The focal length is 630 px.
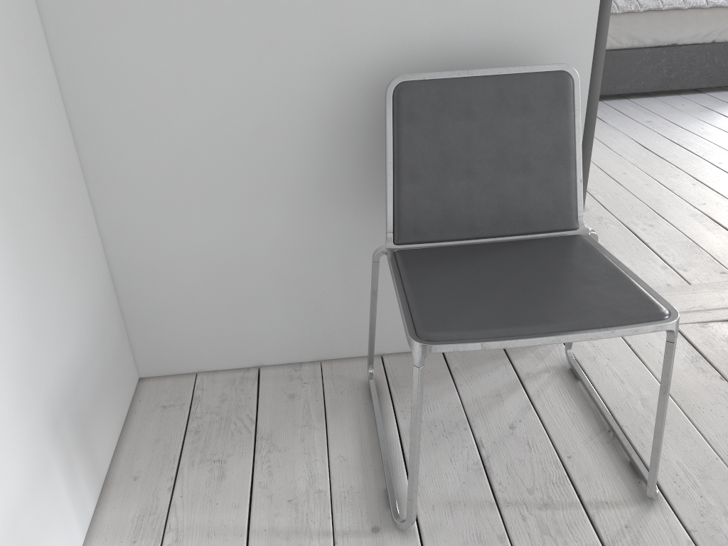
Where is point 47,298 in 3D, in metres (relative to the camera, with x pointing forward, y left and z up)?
(1.22, 0.61, -0.05)

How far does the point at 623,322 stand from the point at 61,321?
1.07 meters

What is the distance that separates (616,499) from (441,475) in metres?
0.37

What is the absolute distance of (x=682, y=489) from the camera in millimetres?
1333

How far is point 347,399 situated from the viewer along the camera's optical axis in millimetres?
1634

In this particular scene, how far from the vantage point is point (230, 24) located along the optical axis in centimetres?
134

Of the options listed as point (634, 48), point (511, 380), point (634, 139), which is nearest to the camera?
point (511, 380)

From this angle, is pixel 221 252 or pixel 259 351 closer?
pixel 221 252

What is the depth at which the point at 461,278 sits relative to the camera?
1.26 metres

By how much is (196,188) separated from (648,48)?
345cm

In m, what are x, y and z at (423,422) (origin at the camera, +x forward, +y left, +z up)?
(1.55, -0.15, -0.37)

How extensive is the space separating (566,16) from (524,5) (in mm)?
102

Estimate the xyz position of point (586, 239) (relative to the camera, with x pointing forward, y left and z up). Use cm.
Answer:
(139, -49, 7)

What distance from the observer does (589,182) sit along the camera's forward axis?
9.39 ft

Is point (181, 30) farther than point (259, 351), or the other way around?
point (259, 351)

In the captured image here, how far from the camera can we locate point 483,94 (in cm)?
134

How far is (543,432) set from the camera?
1498 millimetres

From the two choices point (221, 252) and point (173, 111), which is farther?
point (221, 252)

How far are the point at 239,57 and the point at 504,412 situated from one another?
1.04 meters

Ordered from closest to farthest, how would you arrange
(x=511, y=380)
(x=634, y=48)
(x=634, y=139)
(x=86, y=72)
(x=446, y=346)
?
(x=446, y=346) → (x=86, y=72) → (x=511, y=380) → (x=634, y=139) → (x=634, y=48)

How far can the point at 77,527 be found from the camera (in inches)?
49.7

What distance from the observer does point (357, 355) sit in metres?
1.79

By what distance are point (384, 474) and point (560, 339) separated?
55 cm
